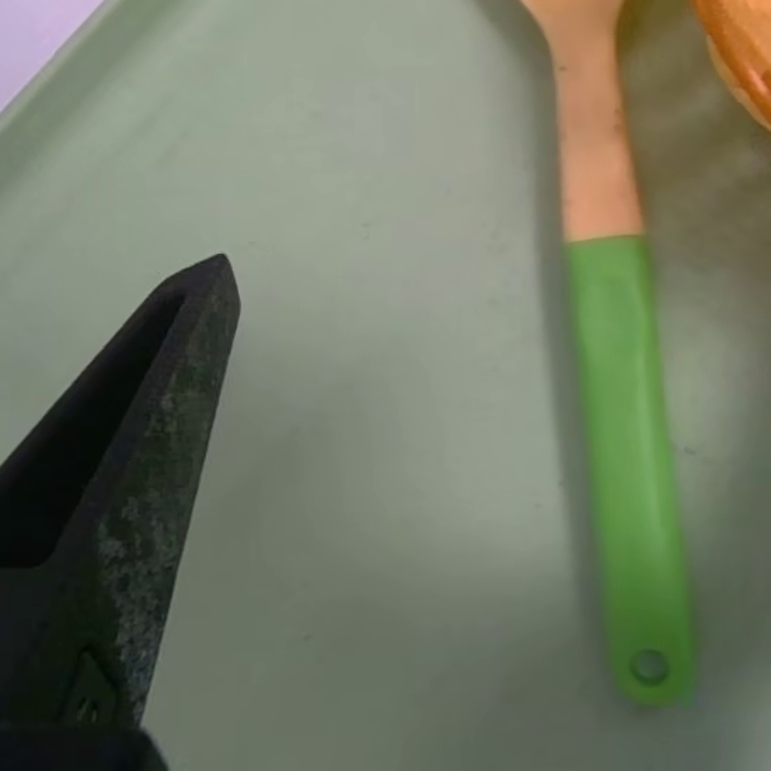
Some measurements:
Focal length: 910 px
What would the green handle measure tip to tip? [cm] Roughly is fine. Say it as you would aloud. eight centimetres
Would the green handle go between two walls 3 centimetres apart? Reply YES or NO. YES
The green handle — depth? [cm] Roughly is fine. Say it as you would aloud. fifteen centimetres
